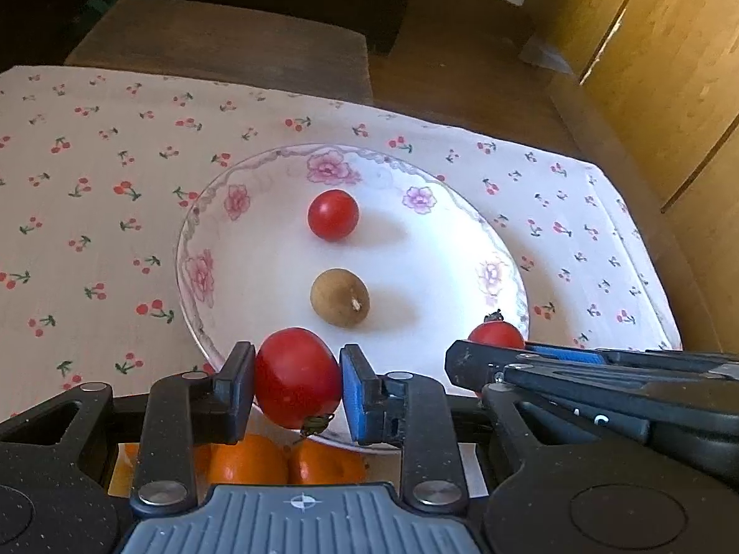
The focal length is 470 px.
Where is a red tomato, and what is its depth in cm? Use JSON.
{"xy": [333, 216], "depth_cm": 25.1}
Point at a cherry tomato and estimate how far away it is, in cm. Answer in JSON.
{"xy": [495, 331], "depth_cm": 17.9}
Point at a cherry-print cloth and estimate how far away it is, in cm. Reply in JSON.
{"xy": [15, 272], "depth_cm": 21.1}
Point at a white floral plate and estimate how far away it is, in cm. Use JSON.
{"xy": [433, 263], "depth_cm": 26.8}
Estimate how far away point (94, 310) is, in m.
0.212
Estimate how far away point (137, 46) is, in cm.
37.0
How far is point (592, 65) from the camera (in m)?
0.868
